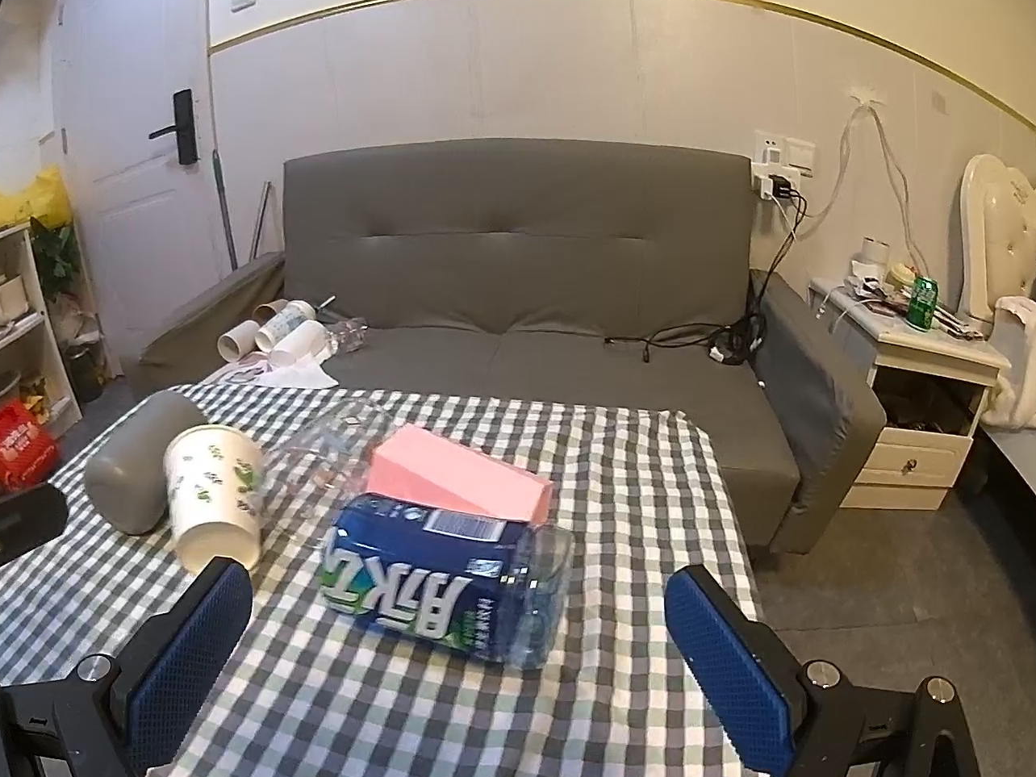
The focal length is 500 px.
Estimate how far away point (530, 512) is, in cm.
25.5
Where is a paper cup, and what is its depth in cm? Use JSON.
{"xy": [211, 462], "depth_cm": 27.9}
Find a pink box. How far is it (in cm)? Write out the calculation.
Location: (418, 465)
Endpoints: (374, 454), (549, 496)
Apparent span = √((549 − 374)² + (496 − 454)²) = 180 px
Actual span ≈ 10.1 cm
Distance = focal length × actual span ÷ apparent span = 500 × 10.1 ÷ 180 = 28.1 cm
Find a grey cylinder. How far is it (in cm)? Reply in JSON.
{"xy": [127, 469], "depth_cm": 28.2}
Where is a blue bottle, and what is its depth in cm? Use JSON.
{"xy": [476, 586], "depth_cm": 19.5}
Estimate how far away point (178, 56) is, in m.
1.071
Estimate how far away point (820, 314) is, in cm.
96.2
